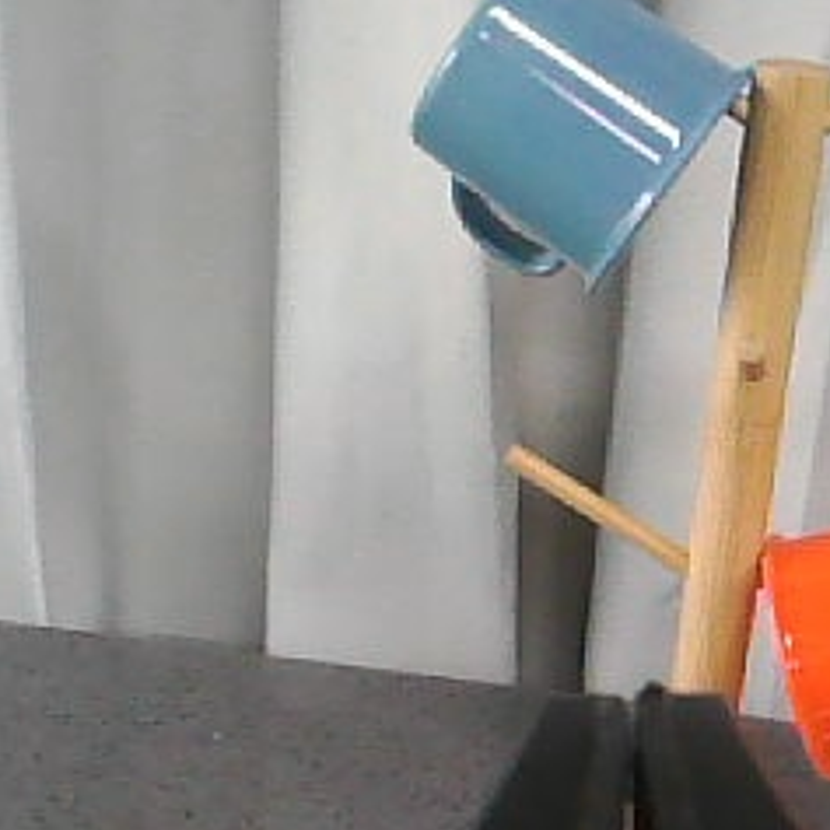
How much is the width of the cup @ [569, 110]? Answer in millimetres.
around 67 millimetres
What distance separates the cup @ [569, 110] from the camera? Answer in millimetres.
around 442 millimetres
